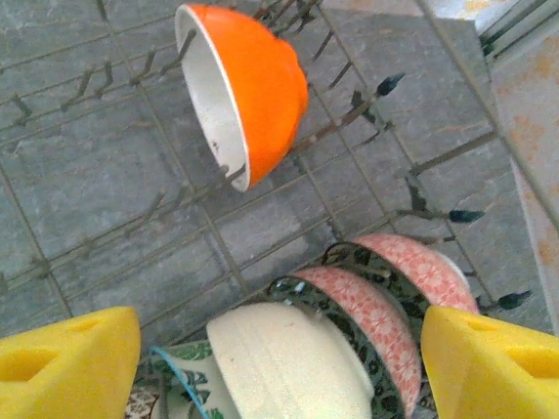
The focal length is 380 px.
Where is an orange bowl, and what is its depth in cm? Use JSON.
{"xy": [257, 87], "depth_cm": 19.8}
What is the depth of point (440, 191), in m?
0.384
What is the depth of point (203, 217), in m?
0.319
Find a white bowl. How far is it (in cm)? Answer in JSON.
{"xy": [286, 360], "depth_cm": 18.2}
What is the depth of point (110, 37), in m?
0.339
